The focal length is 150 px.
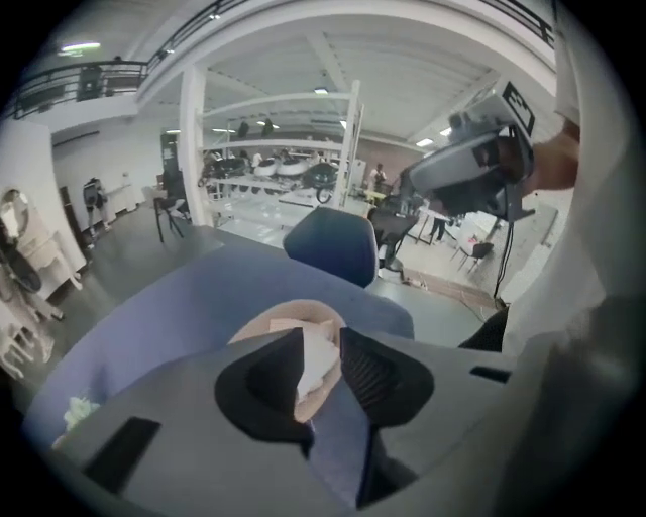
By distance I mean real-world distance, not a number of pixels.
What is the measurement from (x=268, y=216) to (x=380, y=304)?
66.47 inches

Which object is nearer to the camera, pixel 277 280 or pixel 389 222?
pixel 277 280

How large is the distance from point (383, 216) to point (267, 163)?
1.33m

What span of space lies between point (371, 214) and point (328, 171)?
583mm

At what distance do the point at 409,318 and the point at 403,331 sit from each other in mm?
47

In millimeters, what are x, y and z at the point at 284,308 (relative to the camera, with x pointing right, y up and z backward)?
(-64, -92, -250)

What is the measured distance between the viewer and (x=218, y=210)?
6.045 ft

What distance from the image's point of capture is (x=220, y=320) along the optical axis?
0.27 metres

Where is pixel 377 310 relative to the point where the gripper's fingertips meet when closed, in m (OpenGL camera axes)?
(0.128, -0.082, -0.237)

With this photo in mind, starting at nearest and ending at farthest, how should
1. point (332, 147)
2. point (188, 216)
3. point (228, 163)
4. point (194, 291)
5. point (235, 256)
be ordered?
1. point (194, 291)
2. point (235, 256)
3. point (332, 147)
4. point (228, 163)
5. point (188, 216)

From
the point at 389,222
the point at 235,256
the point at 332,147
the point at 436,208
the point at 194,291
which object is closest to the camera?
the point at 436,208

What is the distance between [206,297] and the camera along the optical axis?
30.8 centimetres

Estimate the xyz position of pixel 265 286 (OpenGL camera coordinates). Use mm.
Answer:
(-141, -80, -370)

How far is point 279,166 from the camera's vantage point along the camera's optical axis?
140.6 cm

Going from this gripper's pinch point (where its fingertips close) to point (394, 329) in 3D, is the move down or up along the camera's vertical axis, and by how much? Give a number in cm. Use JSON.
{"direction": "down", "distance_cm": 11.6}

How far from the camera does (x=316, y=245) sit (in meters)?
0.68

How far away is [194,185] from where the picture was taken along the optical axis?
162.9 centimetres

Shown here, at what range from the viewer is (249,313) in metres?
0.30

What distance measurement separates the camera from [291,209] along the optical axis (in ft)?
6.61

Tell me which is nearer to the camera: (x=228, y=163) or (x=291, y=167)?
(x=291, y=167)

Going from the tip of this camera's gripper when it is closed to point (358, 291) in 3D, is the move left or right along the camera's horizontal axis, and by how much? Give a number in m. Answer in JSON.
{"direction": "right", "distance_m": 0.092}

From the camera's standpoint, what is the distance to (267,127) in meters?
1.65

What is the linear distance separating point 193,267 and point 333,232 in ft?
1.78

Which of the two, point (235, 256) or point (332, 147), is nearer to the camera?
point (235, 256)

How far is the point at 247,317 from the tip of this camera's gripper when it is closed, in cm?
25.5

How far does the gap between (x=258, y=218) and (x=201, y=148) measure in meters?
1.29

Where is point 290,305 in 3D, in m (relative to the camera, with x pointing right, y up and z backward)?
(-0.054, -0.088, -0.253)
